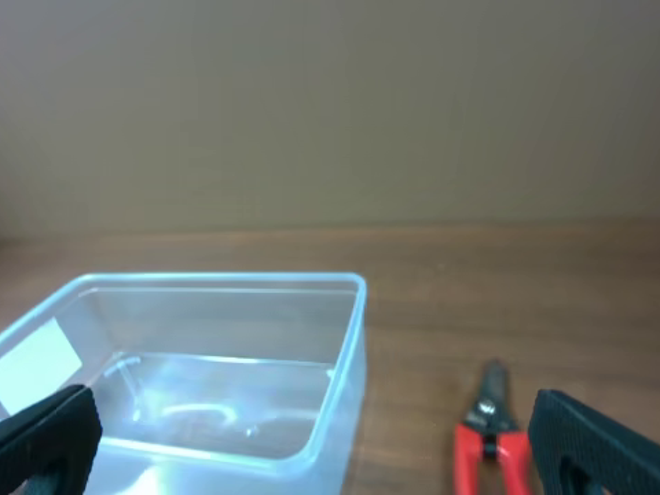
> Where along the depth axis is the surface at (222, 436), counting from the camera?
Looks like 14.6 inches.
> What's the camera's distance to the surface at (594, 352)?
It's 15.3 inches away.
> How far does the camera sit from the surface at (516, 197)?
23.5 inches from the camera.
> How far back from the lens is the surface at (354, 248)?
Around 24.5 inches.
> What's nearer the camera in this picture, the surface at (194, 129) or the surface at (651, 249)?
That would be the surface at (651, 249).
